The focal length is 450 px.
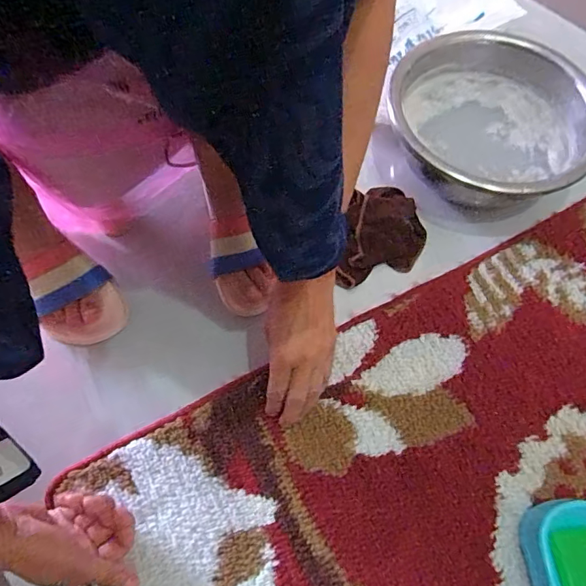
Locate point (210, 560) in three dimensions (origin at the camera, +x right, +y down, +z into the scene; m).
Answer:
(-0.084, 0.271, 0.442)

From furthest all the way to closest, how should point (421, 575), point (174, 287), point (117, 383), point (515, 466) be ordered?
point (174, 287), point (117, 383), point (515, 466), point (421, 575)

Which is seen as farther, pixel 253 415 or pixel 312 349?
pixel 253 415

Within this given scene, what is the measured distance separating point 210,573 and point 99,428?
7.91 inches

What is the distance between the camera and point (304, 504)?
466 millimetres

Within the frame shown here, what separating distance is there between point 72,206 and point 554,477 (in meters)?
0.632

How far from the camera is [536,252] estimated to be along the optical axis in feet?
2.030

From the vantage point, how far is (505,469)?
48.4 cm

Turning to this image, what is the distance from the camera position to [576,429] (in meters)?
0.505

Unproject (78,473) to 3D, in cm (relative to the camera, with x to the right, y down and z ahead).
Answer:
(-23.0, 19.4, 48.0)

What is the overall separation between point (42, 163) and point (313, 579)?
1.633 ft

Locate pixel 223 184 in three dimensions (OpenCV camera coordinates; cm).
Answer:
(-8.1, -12.4, 54.2)

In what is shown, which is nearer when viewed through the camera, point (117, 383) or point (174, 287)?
point (117, 383)

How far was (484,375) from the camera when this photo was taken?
53.8cm

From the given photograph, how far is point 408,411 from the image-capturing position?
51.4cm

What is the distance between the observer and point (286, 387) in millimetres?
461

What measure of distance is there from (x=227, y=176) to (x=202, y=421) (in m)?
0.282

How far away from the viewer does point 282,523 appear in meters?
0.459

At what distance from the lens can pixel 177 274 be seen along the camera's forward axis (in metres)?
0.608

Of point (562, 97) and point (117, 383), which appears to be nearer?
point (117, 383)

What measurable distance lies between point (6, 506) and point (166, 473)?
0.476ft

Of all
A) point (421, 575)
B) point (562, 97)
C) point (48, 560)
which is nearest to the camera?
point (48, 560)

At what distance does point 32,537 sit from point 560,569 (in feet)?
1.588
